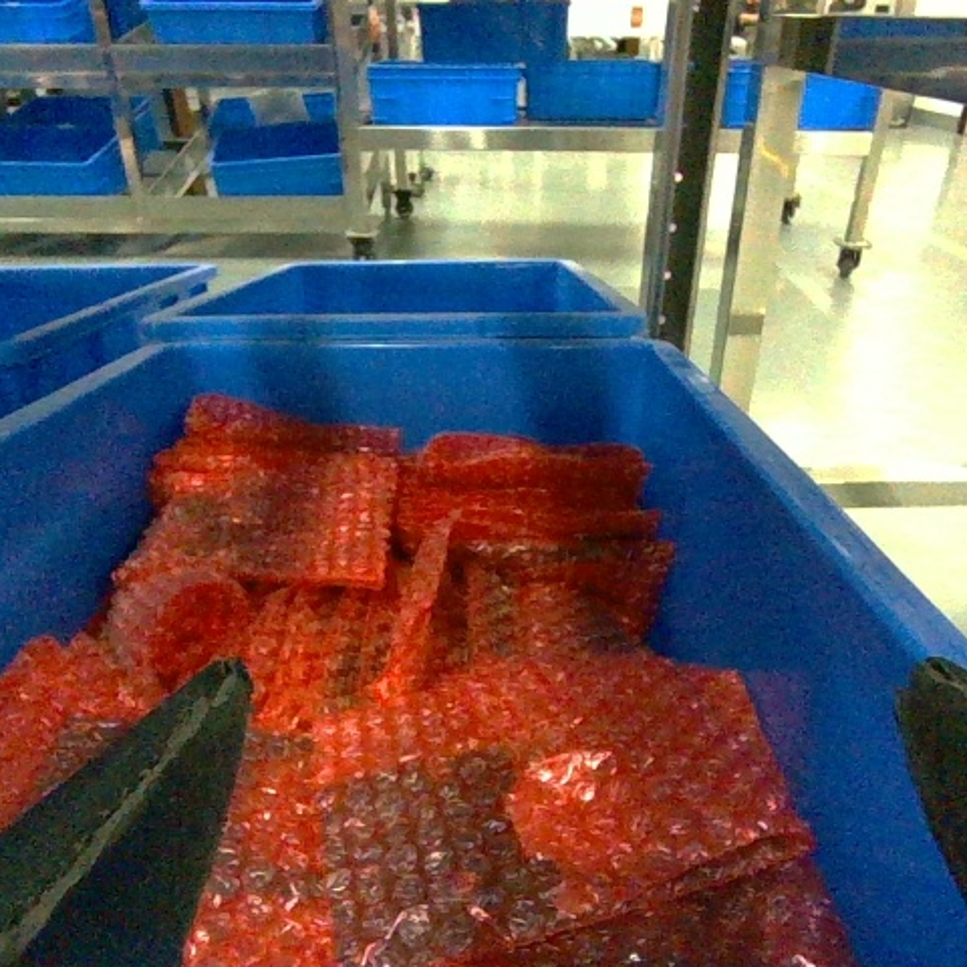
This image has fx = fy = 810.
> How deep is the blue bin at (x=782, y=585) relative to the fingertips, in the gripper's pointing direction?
The blue bin at (x=782, y=585) is 15.8 cm ahead.
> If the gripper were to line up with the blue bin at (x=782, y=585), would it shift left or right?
Right, as far as I can tell.
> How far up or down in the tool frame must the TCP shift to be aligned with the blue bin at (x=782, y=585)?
The gripper should go 10.0 cm down.
